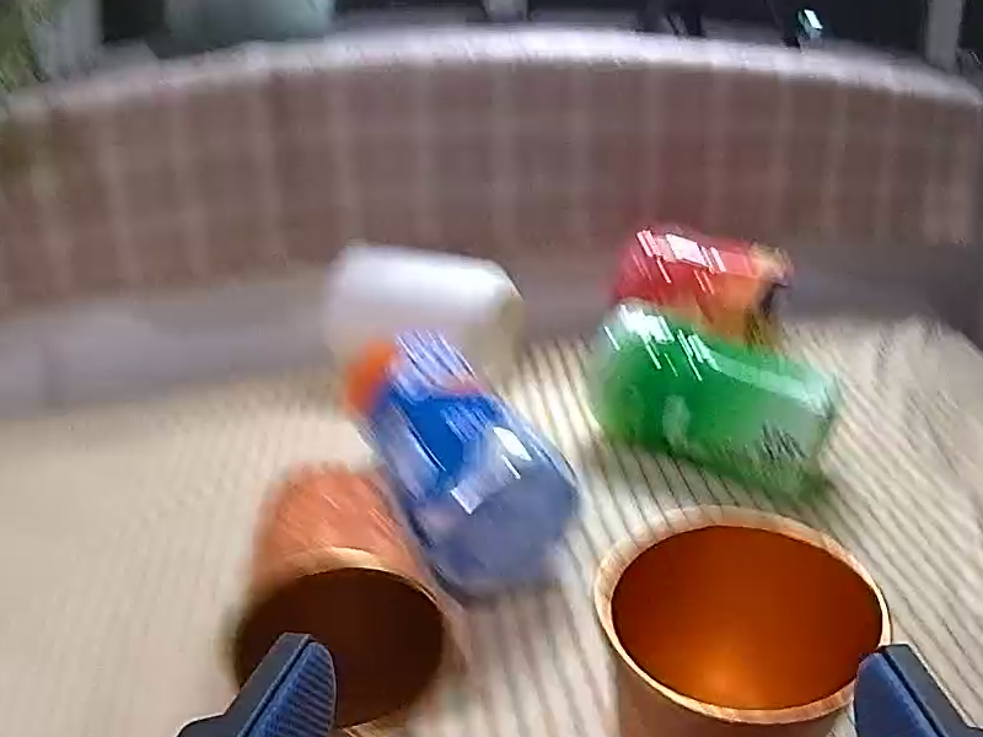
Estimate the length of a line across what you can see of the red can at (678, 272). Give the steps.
Real span ~ 9.4 cm
Edges: (621, 255), (776, 302)
Span in the image = sqrt((776 - 621)**2 + (302 - 255)**2) = 162 px
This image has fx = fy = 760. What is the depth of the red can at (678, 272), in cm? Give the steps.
Depth = focal length * real span / span in the image = 760 * 9.4 / 162 = 44.1 cm
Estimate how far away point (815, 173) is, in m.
0.505
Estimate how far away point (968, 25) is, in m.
1.255
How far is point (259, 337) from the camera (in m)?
0.449
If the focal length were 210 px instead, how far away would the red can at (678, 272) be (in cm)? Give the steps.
Depth = focal length * real span / span in the image = 210 * 9.4 / 162 = 12.2 cm
